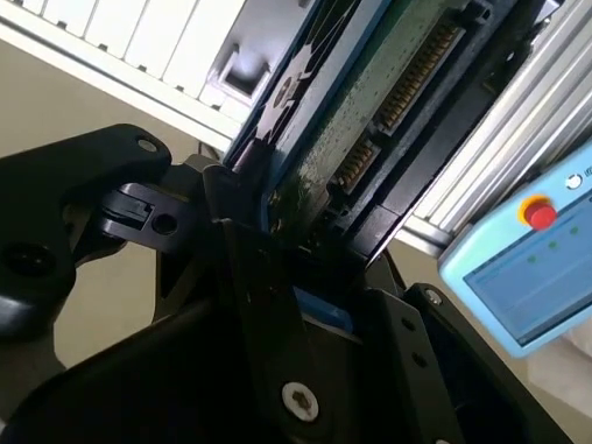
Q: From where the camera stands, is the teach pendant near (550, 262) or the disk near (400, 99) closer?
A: disk
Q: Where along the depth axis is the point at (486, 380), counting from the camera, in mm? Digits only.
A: 99
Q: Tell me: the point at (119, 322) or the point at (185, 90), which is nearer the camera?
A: point at (185, 90)
